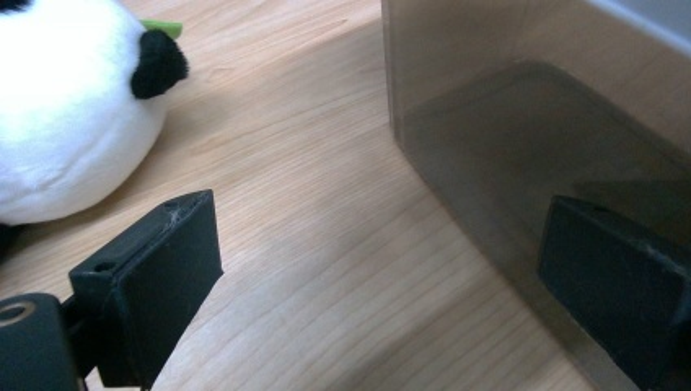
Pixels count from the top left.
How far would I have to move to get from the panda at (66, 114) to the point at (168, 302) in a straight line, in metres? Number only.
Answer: 0.108
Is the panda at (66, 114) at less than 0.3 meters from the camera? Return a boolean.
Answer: True
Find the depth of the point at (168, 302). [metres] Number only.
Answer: 0.070
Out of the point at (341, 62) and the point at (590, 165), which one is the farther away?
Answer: point at (341, 62)
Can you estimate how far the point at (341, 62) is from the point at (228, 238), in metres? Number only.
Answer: 0.139
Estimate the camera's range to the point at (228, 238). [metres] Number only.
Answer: 0.170
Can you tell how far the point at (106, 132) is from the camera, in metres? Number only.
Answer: 0.146
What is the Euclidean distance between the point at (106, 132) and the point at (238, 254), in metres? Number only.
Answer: 0.076
